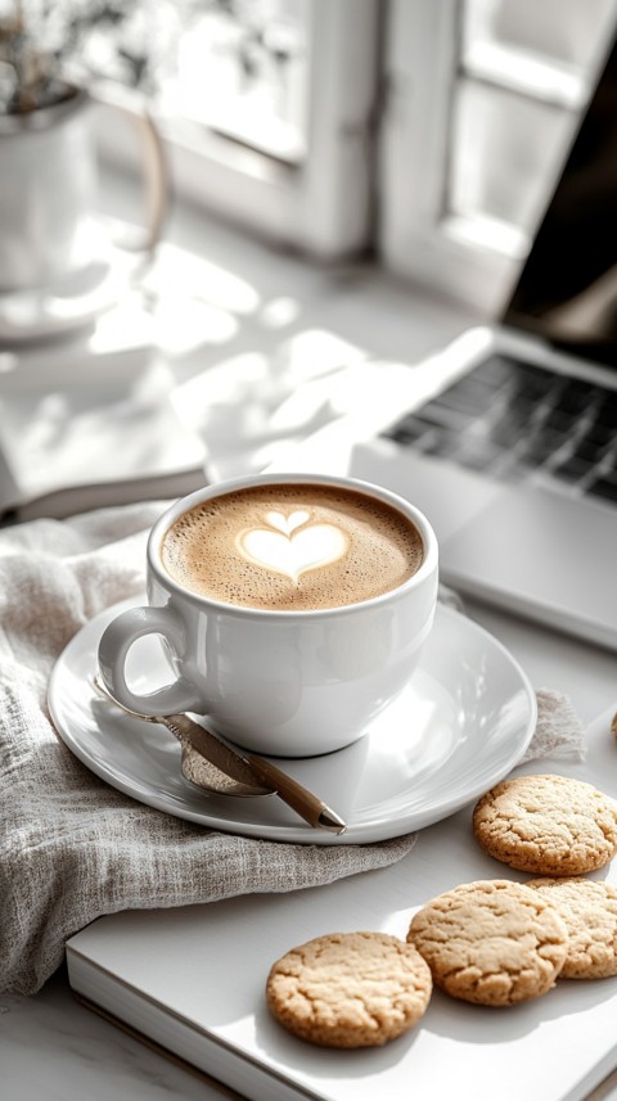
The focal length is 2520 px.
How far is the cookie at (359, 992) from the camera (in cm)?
73.3
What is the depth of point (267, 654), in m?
0.80
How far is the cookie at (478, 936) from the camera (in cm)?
74.7
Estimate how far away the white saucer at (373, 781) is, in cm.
82.6
